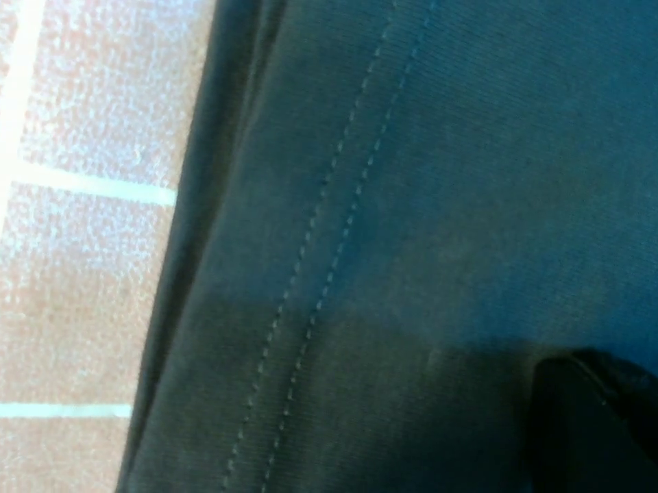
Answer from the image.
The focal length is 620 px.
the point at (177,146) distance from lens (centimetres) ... 10
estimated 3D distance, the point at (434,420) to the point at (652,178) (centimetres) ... 5
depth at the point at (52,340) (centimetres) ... 10
